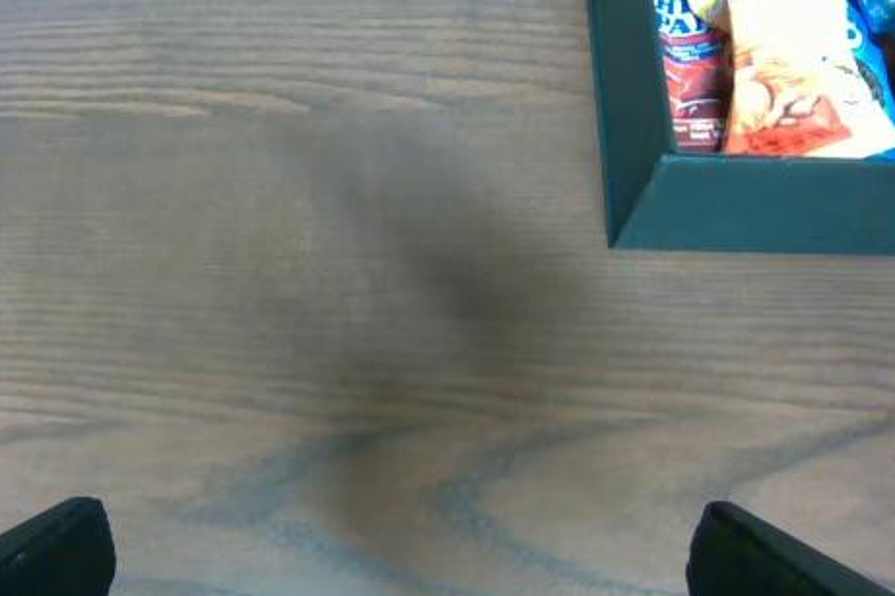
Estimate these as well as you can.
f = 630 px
In your own frame, how far and which ways do you need to move to touch the blue Oreo pack located at 866,55 in centimetres? Just the number. Use signs: + is right and up and forward.
20.5, 5.3, 22.2
